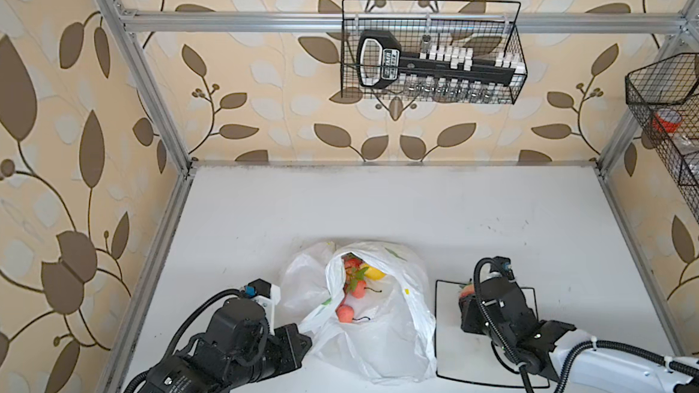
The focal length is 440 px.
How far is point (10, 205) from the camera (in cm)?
68.1
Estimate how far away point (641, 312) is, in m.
0.947
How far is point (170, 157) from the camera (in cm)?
122.1
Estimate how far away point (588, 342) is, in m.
0.595
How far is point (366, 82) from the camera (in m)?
0.909
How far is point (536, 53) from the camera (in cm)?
100.5
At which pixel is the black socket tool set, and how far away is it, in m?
(433, 70), 0.859 m
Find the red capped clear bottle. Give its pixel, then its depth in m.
(667, 119), 0.893 m
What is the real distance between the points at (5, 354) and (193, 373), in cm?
37.9
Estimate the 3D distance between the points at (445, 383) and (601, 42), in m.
0.806
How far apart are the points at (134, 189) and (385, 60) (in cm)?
66.2
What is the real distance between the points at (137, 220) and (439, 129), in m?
0.779
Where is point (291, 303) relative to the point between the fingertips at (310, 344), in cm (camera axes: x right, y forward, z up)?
-4.5, 8.2, 5.0
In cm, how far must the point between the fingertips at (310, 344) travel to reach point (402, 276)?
19.3
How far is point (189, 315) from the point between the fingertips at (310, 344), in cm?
20.0
